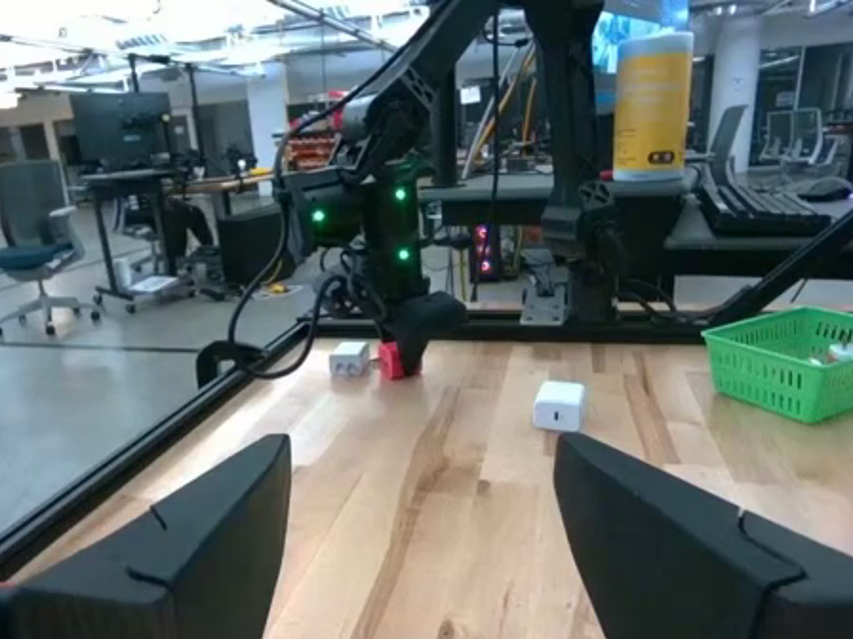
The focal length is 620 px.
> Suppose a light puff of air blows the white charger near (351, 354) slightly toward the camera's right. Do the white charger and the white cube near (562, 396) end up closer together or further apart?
closer together
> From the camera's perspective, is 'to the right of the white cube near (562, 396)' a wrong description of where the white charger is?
yes
